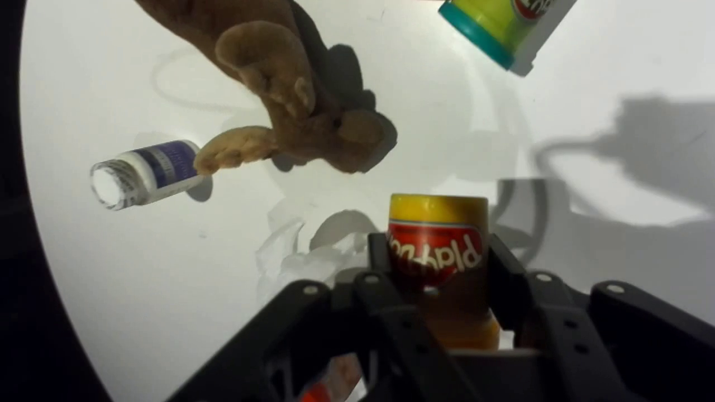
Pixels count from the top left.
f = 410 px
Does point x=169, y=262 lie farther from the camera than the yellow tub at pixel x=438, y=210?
Yes

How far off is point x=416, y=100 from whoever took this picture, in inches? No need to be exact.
The depth is 11 inches.

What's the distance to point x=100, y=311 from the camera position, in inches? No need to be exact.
Depth: 23 inches.

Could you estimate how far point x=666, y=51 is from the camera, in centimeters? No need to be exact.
Estimated at 21 centimeters.

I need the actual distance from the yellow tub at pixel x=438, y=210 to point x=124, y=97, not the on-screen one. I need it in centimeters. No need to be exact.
Approximately 38 centimeters.

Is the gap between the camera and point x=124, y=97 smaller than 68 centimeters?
Yes

